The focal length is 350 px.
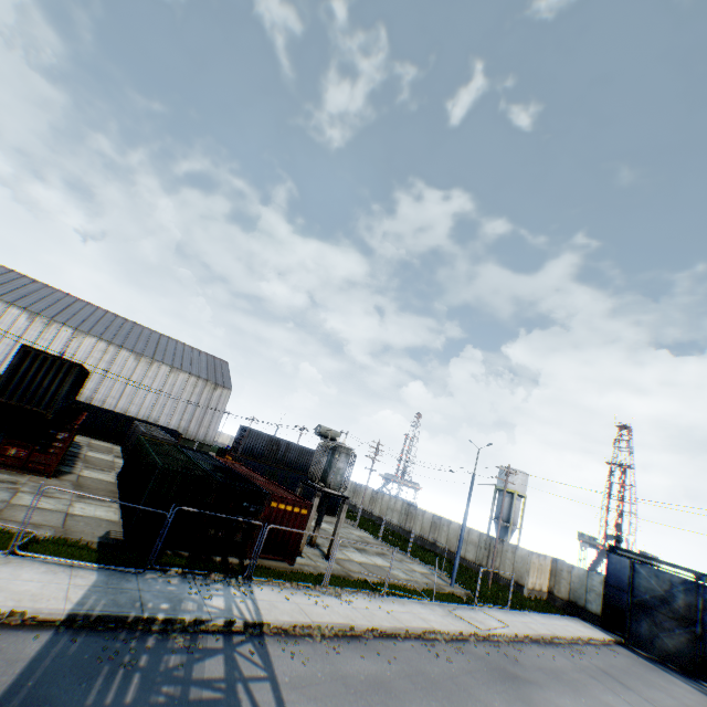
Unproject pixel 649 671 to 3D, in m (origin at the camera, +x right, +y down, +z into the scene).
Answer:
(17.38, 18.68, 20.80)

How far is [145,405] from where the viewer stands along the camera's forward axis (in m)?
51.5

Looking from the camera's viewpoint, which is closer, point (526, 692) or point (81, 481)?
point (526, 692)

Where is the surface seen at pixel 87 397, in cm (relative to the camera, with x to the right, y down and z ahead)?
(-3575, 587, 4756)

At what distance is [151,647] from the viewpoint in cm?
873

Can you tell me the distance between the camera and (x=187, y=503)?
1526 cm

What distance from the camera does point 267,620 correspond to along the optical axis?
1153 centimetres

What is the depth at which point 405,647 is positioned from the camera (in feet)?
43.8

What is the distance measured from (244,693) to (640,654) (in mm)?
29741

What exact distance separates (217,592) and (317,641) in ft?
12.4

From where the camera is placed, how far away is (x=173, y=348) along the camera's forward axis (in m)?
61.9

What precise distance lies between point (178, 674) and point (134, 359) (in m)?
52.9

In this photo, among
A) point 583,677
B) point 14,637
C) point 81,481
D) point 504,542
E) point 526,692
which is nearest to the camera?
point 14,637

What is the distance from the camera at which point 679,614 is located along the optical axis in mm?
24562

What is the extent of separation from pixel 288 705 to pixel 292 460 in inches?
1218

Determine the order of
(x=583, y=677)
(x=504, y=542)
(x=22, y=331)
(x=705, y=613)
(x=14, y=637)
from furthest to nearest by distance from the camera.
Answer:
(x=22, y=331) > (x=504, y=542) > (x=705, y=613) > (x=583, y=677) > (x=14, y=637)

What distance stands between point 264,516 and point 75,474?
13.0 m

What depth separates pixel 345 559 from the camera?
2228 cm

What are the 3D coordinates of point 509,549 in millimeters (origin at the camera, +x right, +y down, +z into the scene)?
(13991, 17551, 31641)

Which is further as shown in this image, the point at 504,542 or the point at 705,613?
the point at 504,542

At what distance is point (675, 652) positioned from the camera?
945 inches

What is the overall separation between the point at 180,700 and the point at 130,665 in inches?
58.7

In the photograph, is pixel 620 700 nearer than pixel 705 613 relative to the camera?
Yes
